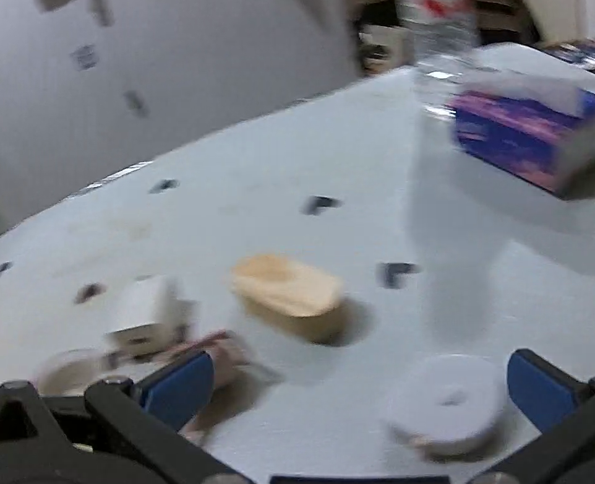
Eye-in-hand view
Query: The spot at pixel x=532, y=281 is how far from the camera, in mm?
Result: 254 millimeters
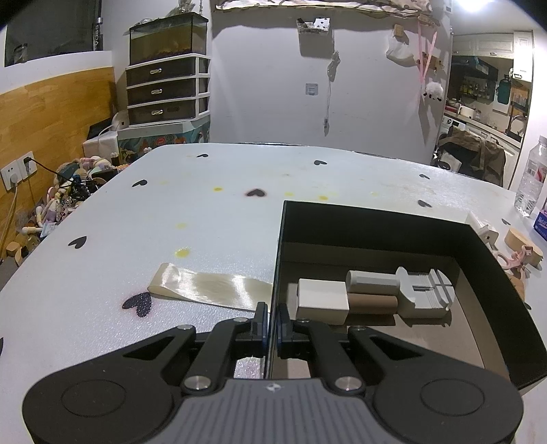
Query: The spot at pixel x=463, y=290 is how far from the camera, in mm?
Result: 205 millimeters
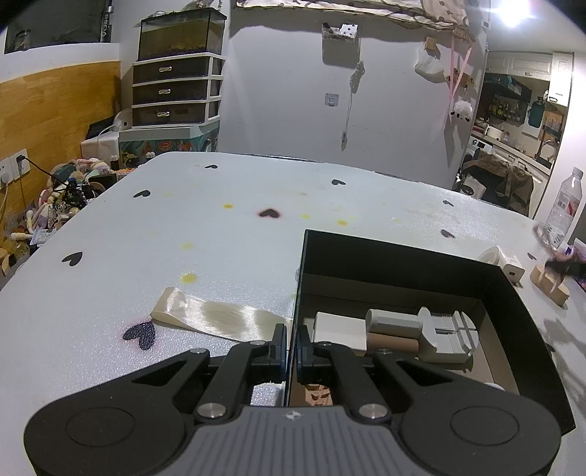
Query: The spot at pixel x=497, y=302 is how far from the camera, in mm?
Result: 206 millimeters
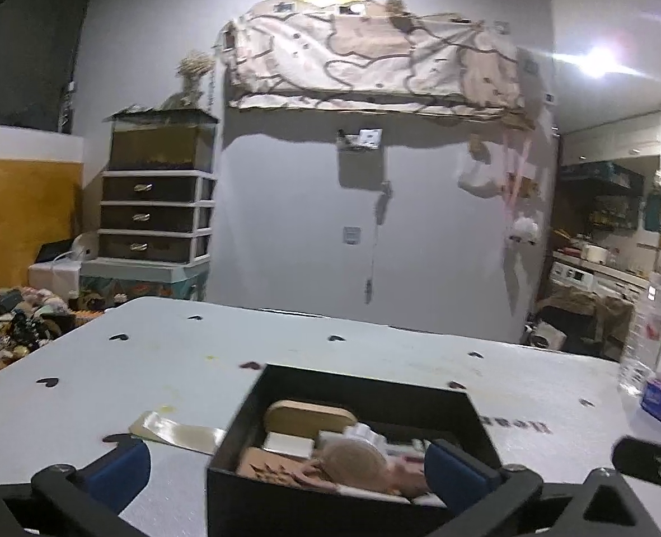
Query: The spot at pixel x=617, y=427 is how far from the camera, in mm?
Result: 475 millimeters
